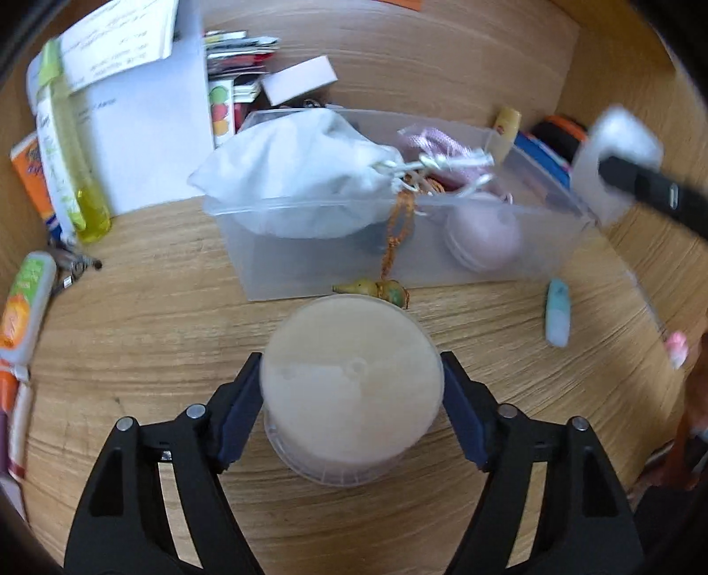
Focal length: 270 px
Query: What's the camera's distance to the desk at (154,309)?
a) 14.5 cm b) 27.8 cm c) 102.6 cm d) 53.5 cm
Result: a
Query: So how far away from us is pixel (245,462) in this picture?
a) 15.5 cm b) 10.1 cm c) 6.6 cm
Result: b
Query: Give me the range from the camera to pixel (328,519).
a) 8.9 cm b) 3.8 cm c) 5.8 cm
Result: a
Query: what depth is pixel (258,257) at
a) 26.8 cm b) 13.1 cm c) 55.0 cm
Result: b
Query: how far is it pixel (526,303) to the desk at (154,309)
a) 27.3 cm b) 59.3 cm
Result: a
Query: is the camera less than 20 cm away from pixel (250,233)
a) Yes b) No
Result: a
